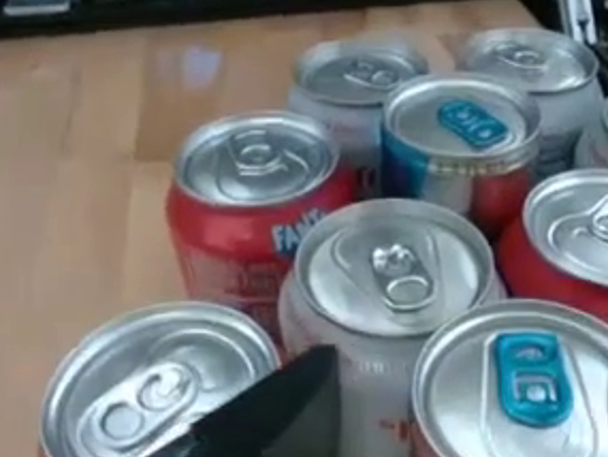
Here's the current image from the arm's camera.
[request] Check whether the point at column 457, row 321 lies at a greater depth than the point at column 410, row 231.
[reply] no
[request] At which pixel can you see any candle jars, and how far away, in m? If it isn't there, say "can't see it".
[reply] can't see it
[request] distance from the point at column 163, row 20 to the blue-tabbed can near column 525, row 402? Round it. If it isn't there, say "can't see it".
[reply] 0.55 m
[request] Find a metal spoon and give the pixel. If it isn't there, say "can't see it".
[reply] can't see it
[request] How far back from the lens is the point at column 263, row 338? Round it.
[reply] 0.17 m
